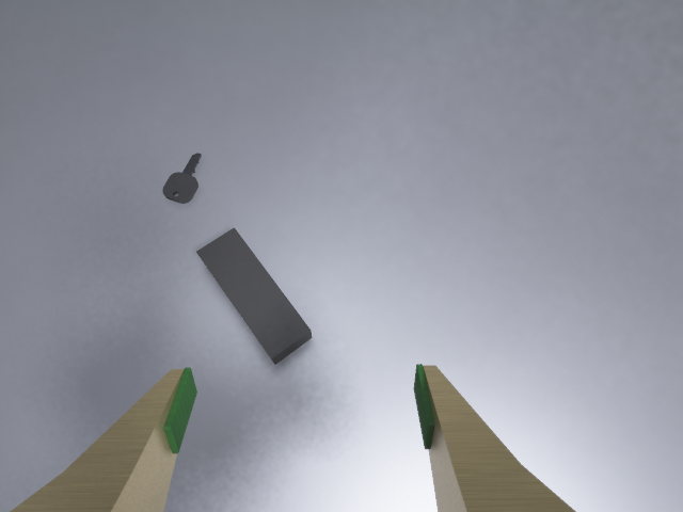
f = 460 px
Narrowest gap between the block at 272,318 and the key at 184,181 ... 0.045 m
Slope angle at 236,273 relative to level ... 0°
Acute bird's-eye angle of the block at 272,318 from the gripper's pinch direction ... 53°
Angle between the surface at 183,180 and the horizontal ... 0°
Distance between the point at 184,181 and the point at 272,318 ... 0.122 m
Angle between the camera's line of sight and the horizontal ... 68°
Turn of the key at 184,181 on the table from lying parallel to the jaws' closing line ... 69°
